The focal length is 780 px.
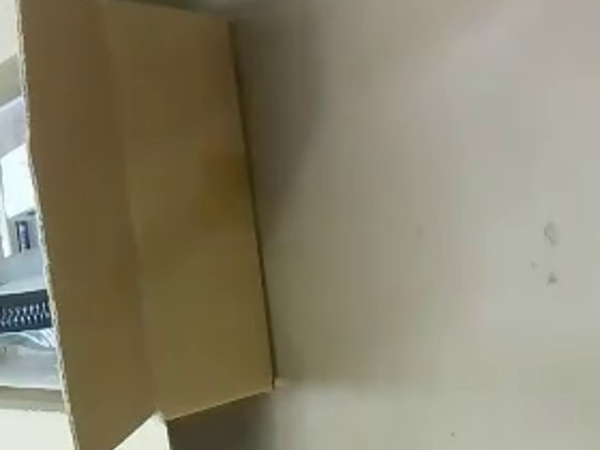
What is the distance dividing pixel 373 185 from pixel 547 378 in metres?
0.145

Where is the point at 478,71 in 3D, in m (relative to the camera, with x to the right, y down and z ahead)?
(0.095, -0.082, 0.401)

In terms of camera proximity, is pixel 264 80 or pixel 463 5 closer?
pixel 463 5

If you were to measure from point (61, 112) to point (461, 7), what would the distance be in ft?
0.704

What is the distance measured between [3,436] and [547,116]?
1.462ft

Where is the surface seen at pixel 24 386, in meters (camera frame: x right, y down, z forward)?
(-0.227, 0.131, 0.604)

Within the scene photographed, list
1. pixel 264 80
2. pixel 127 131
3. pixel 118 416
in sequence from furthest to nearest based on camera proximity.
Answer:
pixel 264 80, pixel 127 131, pixel 118 416

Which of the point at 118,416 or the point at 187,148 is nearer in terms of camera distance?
the point at 118,416

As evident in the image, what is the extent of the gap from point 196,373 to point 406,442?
129 mm

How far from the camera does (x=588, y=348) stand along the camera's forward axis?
0.370 metres

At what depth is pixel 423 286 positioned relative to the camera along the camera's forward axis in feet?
1.409

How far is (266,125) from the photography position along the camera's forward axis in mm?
492

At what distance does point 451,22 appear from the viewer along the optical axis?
40.8 centimetres

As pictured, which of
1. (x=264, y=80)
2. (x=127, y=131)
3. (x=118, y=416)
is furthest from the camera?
(x=264, y=80)

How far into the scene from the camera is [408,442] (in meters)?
0.437

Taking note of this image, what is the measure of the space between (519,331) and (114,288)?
0.686 ft

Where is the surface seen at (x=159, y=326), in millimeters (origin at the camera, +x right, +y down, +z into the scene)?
(-78, 56, 424)

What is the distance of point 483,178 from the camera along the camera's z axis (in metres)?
0.403

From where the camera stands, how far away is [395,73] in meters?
0.432

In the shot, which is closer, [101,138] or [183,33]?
[101,138]

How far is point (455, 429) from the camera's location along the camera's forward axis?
0.419 meters

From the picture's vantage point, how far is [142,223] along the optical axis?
423 mm

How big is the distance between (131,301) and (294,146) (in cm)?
14.7
